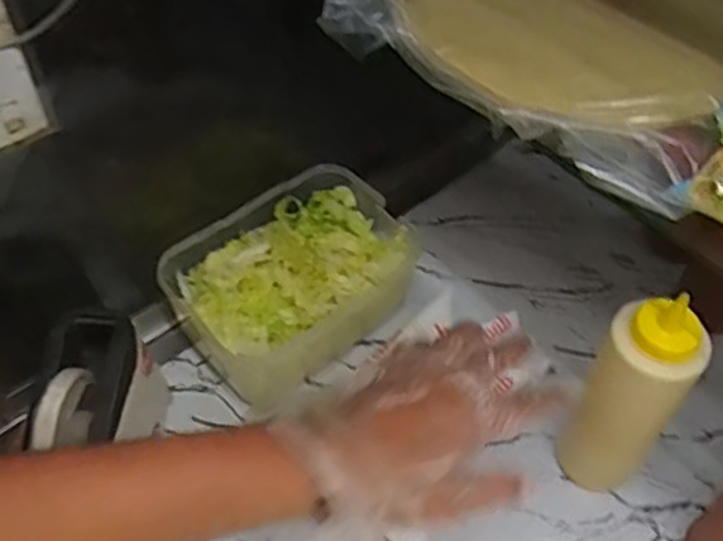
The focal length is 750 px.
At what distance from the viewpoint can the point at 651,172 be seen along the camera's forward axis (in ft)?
1.32

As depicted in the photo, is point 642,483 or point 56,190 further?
point 56,190

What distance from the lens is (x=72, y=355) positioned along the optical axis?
0.56 metres

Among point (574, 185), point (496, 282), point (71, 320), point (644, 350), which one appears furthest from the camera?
point (574, 185)

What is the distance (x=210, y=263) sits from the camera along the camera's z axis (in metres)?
0.62

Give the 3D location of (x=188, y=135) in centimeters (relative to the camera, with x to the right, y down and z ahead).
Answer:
(-17.2, -13.4, 75.0)

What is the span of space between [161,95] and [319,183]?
199mm

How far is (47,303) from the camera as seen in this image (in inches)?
23.56

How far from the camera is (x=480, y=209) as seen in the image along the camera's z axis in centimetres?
75.6

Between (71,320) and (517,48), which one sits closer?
(517,48)

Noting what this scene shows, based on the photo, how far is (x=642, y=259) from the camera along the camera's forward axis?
2.254ft

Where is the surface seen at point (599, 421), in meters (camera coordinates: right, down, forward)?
(0.158, 0.100, 0.501)

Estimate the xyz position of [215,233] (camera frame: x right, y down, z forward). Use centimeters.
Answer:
(-12.2, -3.1, 62.9)

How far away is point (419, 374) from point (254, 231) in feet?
0.82

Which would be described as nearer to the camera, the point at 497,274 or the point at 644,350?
the point at 644,350

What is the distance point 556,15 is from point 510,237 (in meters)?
0.27

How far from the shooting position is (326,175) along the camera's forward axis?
26.41 inches

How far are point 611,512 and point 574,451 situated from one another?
58mm

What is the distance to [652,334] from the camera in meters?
0.45

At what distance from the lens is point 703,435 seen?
601mm

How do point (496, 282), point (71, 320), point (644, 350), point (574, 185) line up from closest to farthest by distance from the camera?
point (644, 350) < point (71, 320) < point (496, 282) < point (574, 185)

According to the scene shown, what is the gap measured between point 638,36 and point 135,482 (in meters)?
0.42

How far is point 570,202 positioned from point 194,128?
15.30 inches
